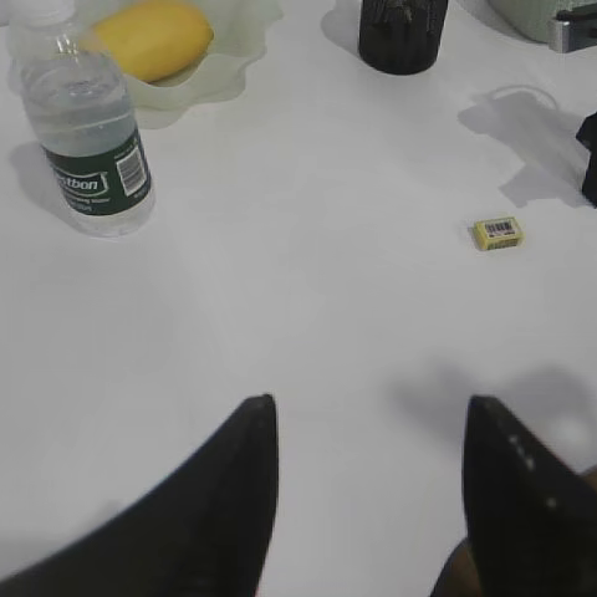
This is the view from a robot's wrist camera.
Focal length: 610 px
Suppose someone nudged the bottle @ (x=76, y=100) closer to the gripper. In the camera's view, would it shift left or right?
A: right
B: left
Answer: A: right
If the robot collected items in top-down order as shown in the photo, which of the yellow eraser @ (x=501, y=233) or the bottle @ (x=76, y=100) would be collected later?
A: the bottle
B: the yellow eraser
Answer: B: the yellow eraser
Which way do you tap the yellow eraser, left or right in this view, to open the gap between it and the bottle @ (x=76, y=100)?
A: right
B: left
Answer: A: right
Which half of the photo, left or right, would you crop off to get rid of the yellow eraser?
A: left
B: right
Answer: B: right
